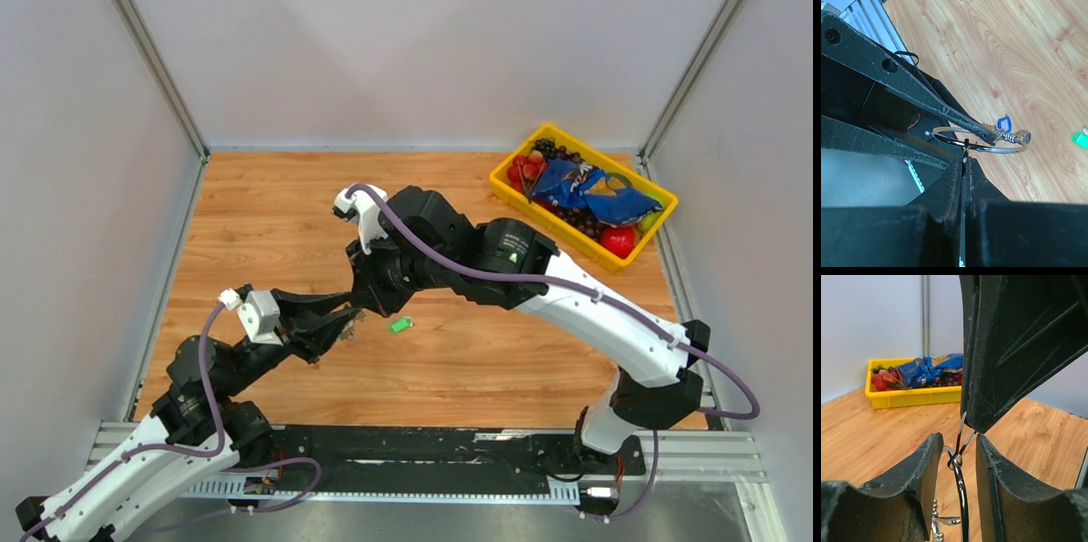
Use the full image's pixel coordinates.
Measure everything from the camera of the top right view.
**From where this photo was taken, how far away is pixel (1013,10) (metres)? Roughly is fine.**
Approximately 0.47 metres.

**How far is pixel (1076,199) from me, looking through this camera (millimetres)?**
Approximately 425 millimetres.

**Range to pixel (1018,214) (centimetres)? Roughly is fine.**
Approximately 3 centimetres.

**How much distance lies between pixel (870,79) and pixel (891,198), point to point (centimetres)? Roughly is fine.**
Approximately 44 centimetres.

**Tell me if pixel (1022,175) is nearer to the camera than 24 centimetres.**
No.

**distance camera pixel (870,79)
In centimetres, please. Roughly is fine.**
Approximately 16 centimetres.

